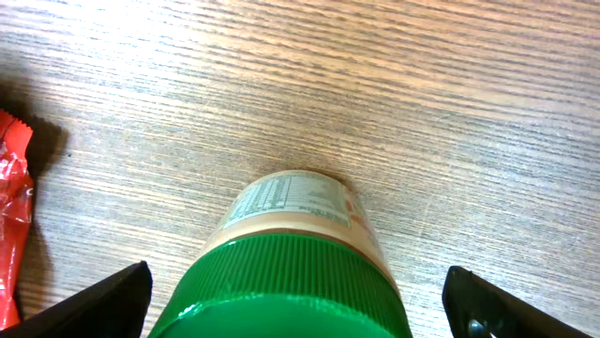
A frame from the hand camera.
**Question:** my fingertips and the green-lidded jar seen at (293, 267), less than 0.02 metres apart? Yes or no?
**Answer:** no

